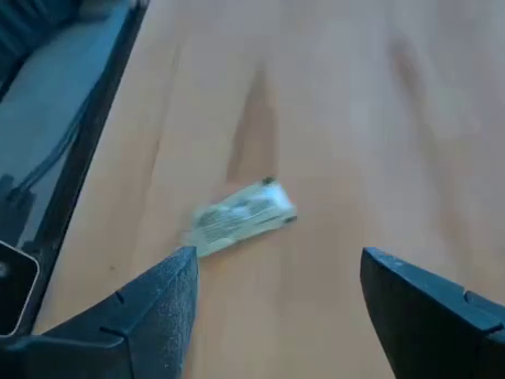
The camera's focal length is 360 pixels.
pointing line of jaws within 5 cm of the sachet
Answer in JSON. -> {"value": true}
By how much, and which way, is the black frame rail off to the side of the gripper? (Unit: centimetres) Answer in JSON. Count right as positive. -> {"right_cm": -14.0}
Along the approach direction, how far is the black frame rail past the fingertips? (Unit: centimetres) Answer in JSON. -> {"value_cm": 16.4}
